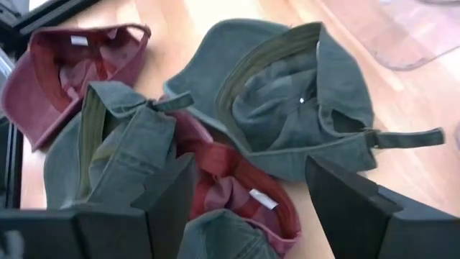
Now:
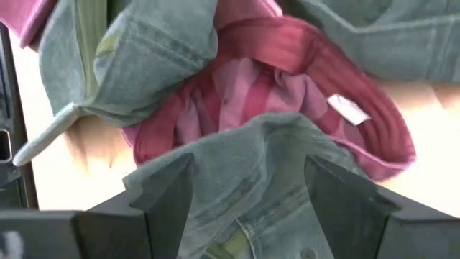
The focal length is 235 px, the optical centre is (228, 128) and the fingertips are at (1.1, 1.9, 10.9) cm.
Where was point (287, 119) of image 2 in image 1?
[217, 214]
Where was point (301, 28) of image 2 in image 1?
[224, 149]
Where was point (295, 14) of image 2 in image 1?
[220, 140]
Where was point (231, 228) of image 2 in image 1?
out of view
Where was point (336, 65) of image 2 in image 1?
[251, 170]
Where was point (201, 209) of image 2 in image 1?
out of view
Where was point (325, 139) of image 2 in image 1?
[244, 225]
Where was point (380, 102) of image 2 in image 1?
[281, 194]
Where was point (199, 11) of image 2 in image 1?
[160, 143]
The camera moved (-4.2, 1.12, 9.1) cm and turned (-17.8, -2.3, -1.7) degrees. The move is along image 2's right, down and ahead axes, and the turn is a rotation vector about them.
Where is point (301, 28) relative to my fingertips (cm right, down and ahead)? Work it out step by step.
In image 1: (224, 149)
Lens distortion: small
Without the rotation = (224, 149) rotated by (17.8, 2.3, 1.7) degrees = (234, 75)
Disparity in x = 234 − 301 = -67 px
Pixels from centre = 234 − 228 = 6 px
Depth = (focal length × move right − pixels from centre × move ahead) / disparity = (235 × (-4.2) − 6 × 9.1) / (-67) = (-987 − 54.6) / (-67) = -1041.6 / (-67) = 15.5 cm
Right of the camera = (x − centre x) × depth / focal length = (301 − 228) × 15.5 / 235 = 4.8 cm
Down from the camera = (y − centre y) × depth / focal length = (28 − 128) × 15.5 / 235 = -6.6 cm
Offset = (right, down, depth) − fingertips = (4.8, -6.6, 15.5) − (1.1, 1.9, 10.9) = (3.7, -8.5, 4.6) cm
Would the fingertips close on that exact spot? no
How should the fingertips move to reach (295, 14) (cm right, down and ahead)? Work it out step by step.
In image 1: (220, 140)
Lens distortion: small
Without the rotation = (220, 140) rotated by (17.8, 2.3, 1.7) degrees = (230, 65)
Disparity in x = 230 − 295 = -65 px
Pixels from centre = 230 − 228 = 2 px
Depth = (focal length × move right − pixels from centre × move ahead) / disparity = (235 × (-4.2) − 2 × 9.1) / (-65) = (-987 − 18.2) / (-65) = -1005.2 / (-65) = 15.5 cm
Right of the camera = (x − centre x) × depth / focal length = (295 − 228) × 15.5 / 235 = 4.4 cm
Down from the camera = (y − centre y) × depth / focal length = (14 − 128) × 15.5 / 235 = -7.5 cm
Offset = (right, down, depth) − fingertips = (4.4, -7.5, 15.5) − (1.1, 1.9, 10.9) = (3.3, -9.4, 4.6) cm
Would the fingertips close on that exact spot? no
